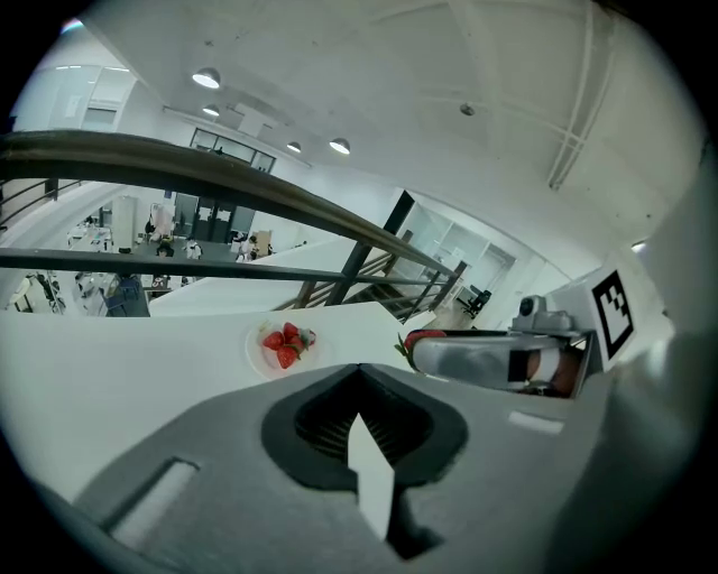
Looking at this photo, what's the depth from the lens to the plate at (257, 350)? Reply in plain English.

Roughly 0.25 m.

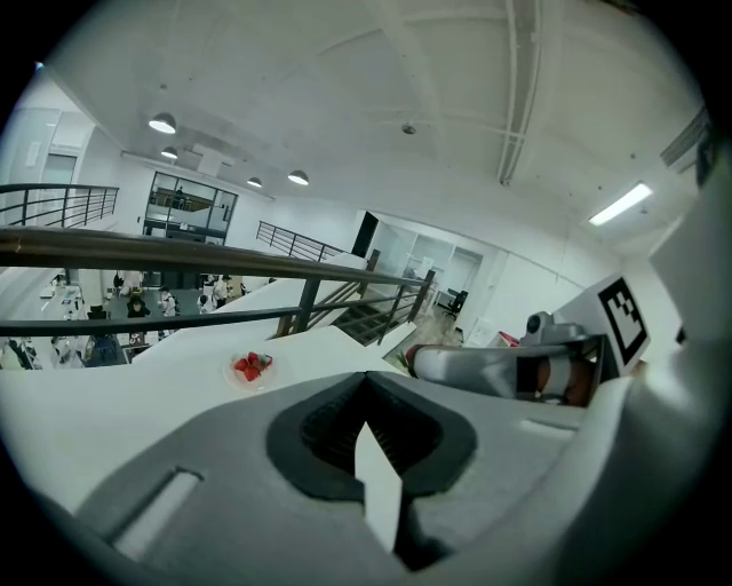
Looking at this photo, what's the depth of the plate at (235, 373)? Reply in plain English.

Roughly 0.34 m.

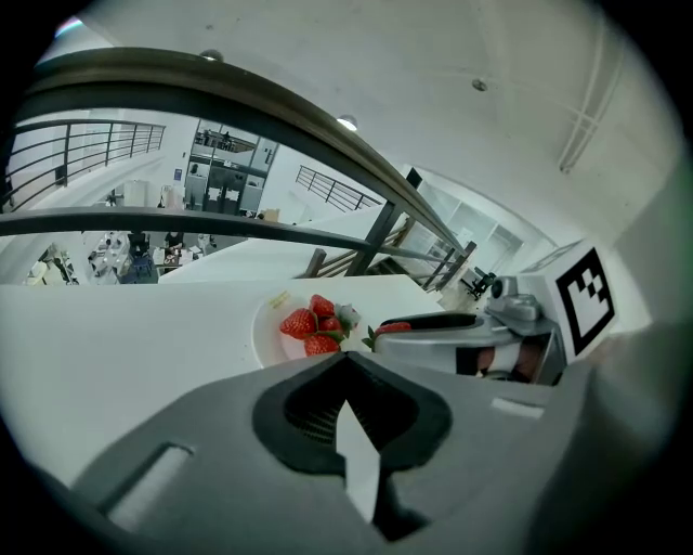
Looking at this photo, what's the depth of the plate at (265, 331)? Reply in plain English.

Roughly 0.16 m.

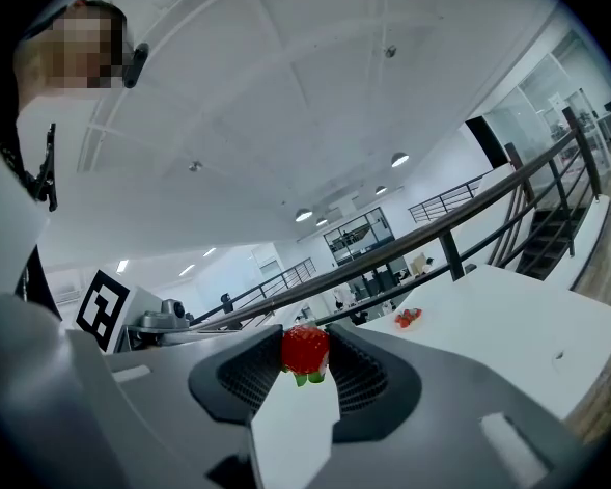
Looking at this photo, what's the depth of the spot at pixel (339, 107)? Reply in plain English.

Roughly 2.76 m.

